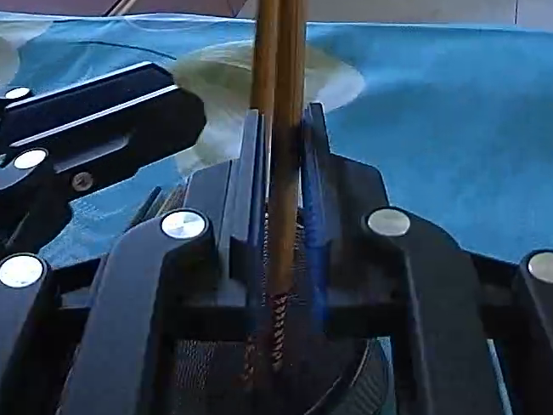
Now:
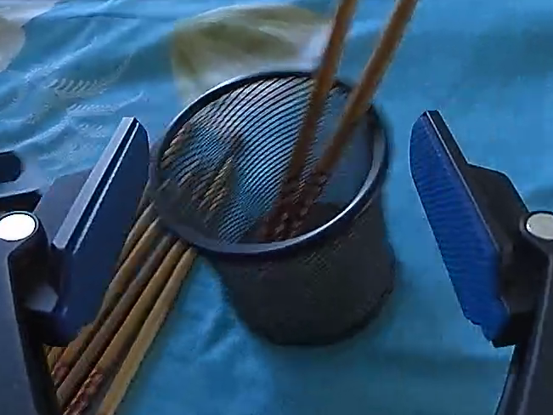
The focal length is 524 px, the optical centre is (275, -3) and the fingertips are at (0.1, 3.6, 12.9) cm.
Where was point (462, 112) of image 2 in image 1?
[493, 193]
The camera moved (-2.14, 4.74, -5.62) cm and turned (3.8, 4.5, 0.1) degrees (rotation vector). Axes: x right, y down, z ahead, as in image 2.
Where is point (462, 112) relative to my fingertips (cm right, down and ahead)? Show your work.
Match in image 1: (493, 193)
Lens distortion: too large to triangulate
Estimated depth ≈ 29.1 cm
Right of the camera ≈ 11.1 cm
Down from the camera ≈ 6.8 cm
Offset = (right, down, depth) − fingertips = (11.1, 6.8, 29.1) − (0.1, 3.6, 12.9) = (11.0, 3.2, 16.2) cm
If I closed now, would that point be between the fingertips? no
